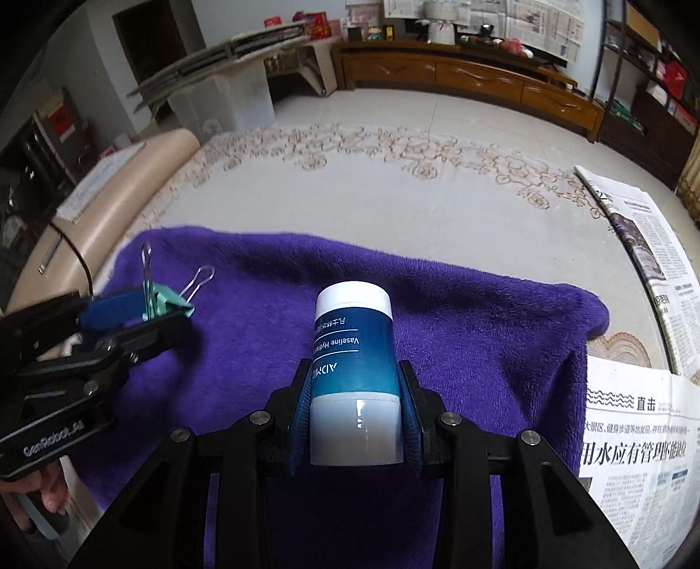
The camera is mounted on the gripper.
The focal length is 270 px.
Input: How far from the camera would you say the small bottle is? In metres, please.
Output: 0.088 m
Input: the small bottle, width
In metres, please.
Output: 0.033 m
